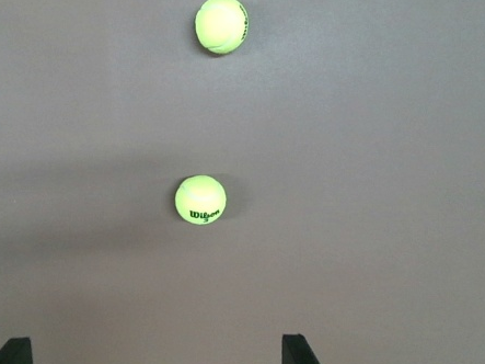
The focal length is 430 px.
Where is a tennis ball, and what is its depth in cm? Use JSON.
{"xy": [220, 19], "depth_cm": 50.7}
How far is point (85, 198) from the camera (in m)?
0.619
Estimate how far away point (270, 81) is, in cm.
58.0
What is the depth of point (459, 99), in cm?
57.9
